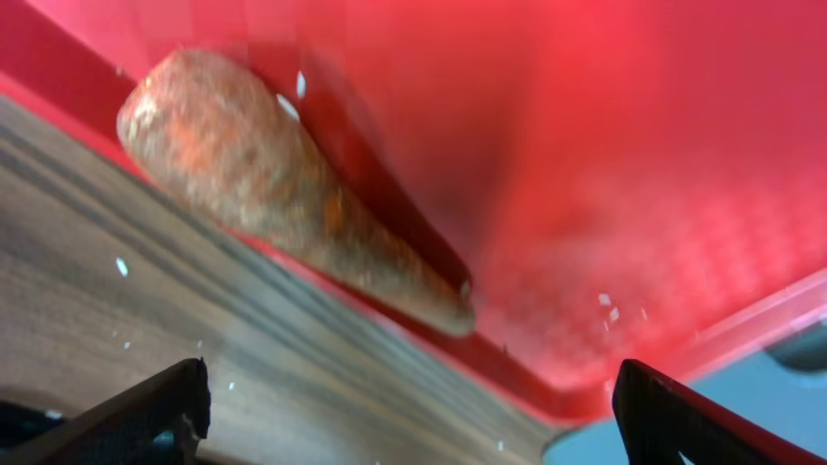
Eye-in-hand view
Lateral offset, tool tip to the red tray @ column 578, row 141?
5.8 cm right, roughly.

Estimate the distance from the camera to the red tray @ column 578, row 141.
Depth: 14.6 cm.

